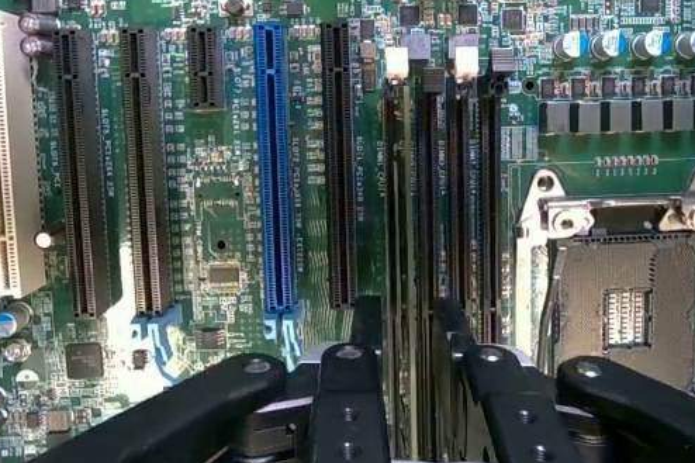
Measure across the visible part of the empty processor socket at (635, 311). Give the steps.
Real size ≈ 4.8 cm
Opposite edges: (557, 310), (694, 313)
Apparent size = √((694 - 557)² + (313 - 310)²) = 137 px
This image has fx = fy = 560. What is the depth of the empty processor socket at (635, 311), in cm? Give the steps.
Depth = focal length · real size / apparent size = 560 · 4.8 / 137 = 19.6 cm
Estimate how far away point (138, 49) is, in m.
0.17
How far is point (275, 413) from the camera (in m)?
0.09
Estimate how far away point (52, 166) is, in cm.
17.9
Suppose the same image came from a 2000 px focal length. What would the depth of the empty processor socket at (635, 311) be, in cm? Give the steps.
Depth = focal length · real size / apparent size = 2000 · 4.8 / 137 = 70.1 cm
